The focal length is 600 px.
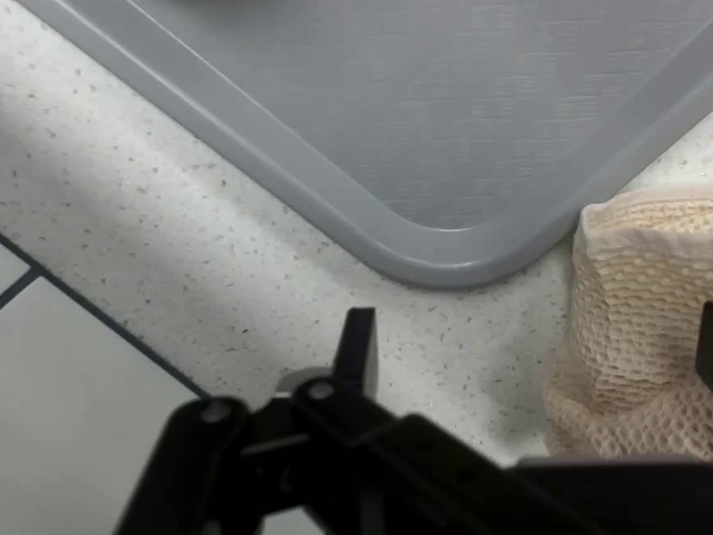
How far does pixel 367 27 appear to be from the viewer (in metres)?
0.221

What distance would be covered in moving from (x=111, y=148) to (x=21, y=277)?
7.9cm

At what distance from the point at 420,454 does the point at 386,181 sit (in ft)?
0.574

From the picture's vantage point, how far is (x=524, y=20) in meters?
0.211

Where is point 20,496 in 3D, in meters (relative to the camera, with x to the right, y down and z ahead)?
(-0.125, 0.086, 0.243)

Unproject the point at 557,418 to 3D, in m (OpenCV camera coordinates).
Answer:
(0.085, 0.064, 0.245)

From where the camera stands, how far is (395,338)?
0.972ft

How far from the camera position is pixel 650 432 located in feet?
0.649

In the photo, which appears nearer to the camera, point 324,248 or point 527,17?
point 527,17

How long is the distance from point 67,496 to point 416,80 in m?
0.215

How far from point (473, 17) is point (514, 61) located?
0.022 m

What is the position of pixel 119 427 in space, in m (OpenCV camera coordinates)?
(-0.107, 0.073, 0.289)

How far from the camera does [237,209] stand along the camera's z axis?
27.1 cm

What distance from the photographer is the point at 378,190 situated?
25.4 cm

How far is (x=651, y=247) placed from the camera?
0.188m

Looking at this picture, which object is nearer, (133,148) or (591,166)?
(591,166)

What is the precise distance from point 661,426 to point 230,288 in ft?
0.643

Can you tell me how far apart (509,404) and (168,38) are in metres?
0.230

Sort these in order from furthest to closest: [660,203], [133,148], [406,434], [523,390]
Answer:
1. [523,390]
2. [133,148]
3. [660,203]
4. [406,434]

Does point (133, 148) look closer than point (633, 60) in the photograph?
No

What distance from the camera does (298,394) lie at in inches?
4.42

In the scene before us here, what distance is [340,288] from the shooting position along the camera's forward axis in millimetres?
285

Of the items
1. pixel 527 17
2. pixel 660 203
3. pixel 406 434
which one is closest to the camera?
pixel 406 434
